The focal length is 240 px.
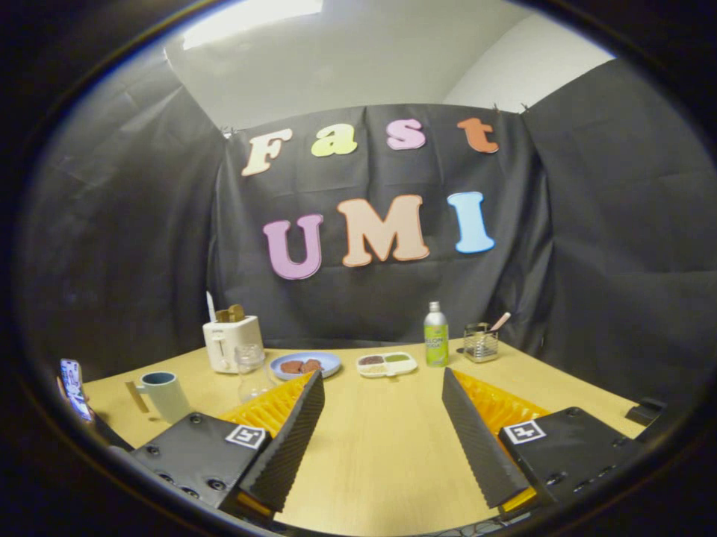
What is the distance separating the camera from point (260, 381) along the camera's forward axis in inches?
10.55

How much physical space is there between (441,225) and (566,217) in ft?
1.89

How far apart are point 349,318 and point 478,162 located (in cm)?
105.0

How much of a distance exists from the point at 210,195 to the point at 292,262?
2.712 feet

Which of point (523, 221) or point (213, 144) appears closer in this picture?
point (523, 221)

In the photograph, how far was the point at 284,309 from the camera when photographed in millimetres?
1121

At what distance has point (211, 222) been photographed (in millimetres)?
1275

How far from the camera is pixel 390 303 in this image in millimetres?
1022

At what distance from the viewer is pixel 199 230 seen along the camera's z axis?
1.18 meters

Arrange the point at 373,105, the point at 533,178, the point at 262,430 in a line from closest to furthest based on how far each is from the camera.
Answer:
the point at 262,430
the point at 533,178
the point at 373,105

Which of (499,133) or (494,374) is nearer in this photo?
(494,374)

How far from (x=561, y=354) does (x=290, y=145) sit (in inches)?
72.89

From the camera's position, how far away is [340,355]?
2.489 feet

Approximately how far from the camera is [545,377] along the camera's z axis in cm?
38.0

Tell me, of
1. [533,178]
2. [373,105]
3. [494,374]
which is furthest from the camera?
[373,105]

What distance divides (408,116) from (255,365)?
145.4cm

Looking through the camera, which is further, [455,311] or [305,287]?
[305,287]

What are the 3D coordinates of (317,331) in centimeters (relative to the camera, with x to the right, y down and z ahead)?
(-19.5, 32.8, 108.3)

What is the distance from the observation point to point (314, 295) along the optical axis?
109.3 centimetres

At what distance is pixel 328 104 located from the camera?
1340 millimetres

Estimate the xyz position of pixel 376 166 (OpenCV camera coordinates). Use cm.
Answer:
(7.7, -57.3, 110.5)

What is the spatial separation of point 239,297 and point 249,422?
3.984 ft

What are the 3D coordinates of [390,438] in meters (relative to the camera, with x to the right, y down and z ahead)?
(0.042, 0.317, 0.304)
